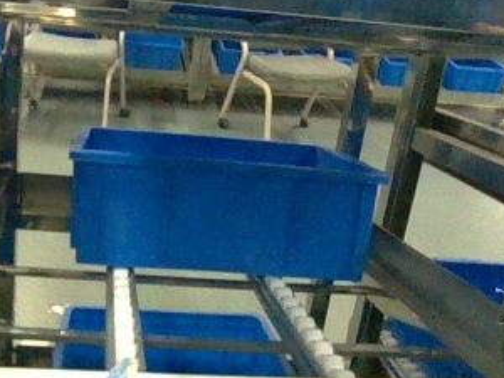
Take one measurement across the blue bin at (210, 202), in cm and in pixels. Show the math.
True size ≈ 44.7 cm
Opposite edges: (73, 194), (372, 213)
Size in the image = √((372 − 73)² + (213 − 194)²) = 300 px
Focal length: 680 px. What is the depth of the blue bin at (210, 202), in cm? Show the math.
Distance from the camera = focal length × true size ÷ size in the image = 680 × 44.7 ÷ 300 = 101.3 cm
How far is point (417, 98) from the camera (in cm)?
119.4
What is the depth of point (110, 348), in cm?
76.6
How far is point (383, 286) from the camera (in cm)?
107.2
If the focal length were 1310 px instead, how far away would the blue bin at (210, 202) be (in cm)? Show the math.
Distance from the camera = focal length × true size ÷ size in the image = 1310 × 44.7 ÷ 300 = 195.2 cm
